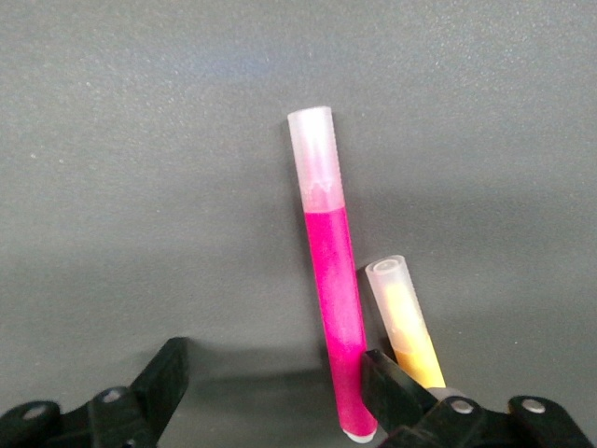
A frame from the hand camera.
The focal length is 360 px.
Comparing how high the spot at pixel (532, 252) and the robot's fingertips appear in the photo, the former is higher.
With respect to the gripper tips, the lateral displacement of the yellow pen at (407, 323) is 2.0 inches to the right.
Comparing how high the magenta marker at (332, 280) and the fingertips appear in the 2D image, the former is higher.
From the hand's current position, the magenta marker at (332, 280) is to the right.
